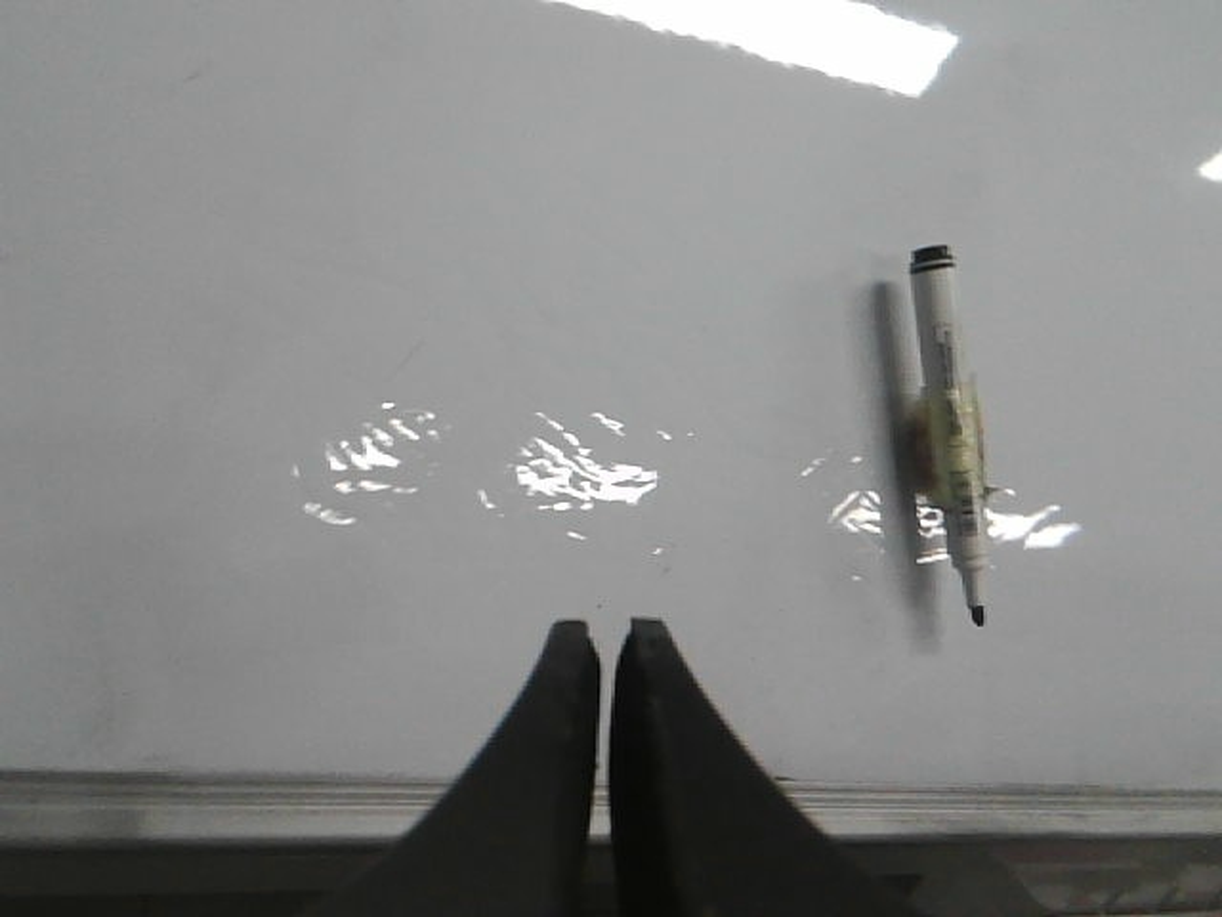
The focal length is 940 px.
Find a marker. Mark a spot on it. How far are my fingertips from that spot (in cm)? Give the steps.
Where the fingertips would meet: at (609, 688), depth ≈ 11.6 cm
Marker: at (951, 405), depth ≈ 32.9 cm
Ahead = object depth - fingertip depth = 32.9 - 11.6 = 21.3 cm
Right of the fingertips ≈ 11.9 cm
Down from the fingertips ≈ -3.8 cm
Distance = sqrt(ahead^2 + right^2 + down^2) = sqrt(21.3^2 + 11.9^2 + (-3.8)^2) = 24.7 cm
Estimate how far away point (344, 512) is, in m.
0.278
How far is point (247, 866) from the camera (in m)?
0.260
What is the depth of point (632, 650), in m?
0.103
